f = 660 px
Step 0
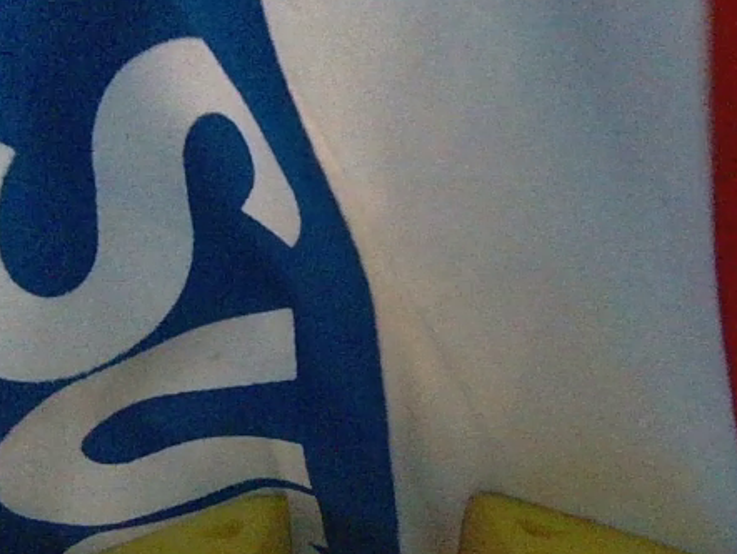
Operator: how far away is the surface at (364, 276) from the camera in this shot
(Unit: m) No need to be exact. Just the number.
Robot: 0.08
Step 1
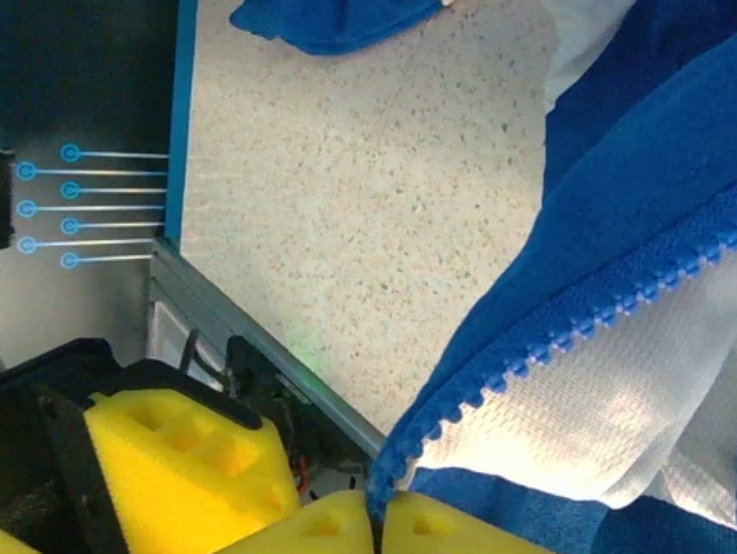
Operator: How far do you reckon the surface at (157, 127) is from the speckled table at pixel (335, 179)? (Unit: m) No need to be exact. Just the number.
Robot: 0.32
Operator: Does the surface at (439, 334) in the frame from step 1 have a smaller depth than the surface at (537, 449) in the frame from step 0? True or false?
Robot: false
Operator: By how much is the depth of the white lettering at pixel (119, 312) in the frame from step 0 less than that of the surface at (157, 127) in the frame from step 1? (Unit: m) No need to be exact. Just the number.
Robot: 0.58
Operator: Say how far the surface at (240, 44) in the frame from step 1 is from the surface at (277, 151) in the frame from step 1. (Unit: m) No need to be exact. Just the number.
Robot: 0.10
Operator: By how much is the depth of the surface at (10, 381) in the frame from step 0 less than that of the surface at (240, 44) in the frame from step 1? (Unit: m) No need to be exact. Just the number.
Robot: 0.42
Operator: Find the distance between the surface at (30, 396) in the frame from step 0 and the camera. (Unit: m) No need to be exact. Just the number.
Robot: 0.09
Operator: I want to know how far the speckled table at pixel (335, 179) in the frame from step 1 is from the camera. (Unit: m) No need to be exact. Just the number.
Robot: 0.42
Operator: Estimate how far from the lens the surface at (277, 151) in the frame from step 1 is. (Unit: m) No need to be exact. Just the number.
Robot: 0.48
